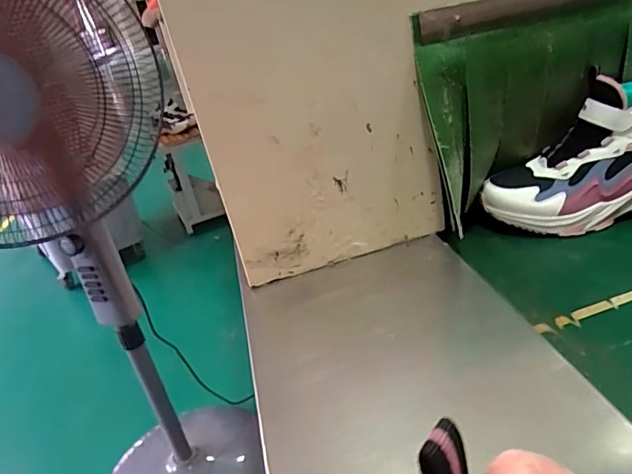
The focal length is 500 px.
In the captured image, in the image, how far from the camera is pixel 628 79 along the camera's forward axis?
56.0 centimetres

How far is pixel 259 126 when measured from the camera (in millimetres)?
488

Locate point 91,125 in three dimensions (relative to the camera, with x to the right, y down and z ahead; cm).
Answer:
(-40.3, -20.0, 92.5)

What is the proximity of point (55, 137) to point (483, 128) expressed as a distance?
2.460 feet

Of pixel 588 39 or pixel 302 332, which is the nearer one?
pixel 302 332

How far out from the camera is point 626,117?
20.94 inches

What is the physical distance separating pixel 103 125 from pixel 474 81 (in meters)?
0.683

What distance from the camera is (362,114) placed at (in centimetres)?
50.3

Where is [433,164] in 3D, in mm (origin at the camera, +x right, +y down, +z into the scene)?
(131, -81, 549)

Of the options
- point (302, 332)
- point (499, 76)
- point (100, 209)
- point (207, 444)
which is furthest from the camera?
point (207, 444)

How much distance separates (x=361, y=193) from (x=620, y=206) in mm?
302

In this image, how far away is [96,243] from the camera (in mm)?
997

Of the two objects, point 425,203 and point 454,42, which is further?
point 425,203

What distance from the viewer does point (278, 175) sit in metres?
0.520

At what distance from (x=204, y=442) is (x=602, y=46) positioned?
1283mm

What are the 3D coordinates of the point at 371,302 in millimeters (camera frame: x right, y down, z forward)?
(57, 66, 502)

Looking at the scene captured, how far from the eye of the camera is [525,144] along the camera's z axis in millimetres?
601

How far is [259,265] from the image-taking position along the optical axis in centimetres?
55.6

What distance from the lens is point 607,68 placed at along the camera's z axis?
0.550 m

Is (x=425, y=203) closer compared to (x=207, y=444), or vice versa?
(x=425, y=203)

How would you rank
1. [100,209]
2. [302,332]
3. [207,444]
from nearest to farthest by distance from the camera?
1. [302,332]
2. [100,209]
3. [207,444]

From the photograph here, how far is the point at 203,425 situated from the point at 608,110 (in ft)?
4.163

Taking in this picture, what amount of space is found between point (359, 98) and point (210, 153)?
158mm
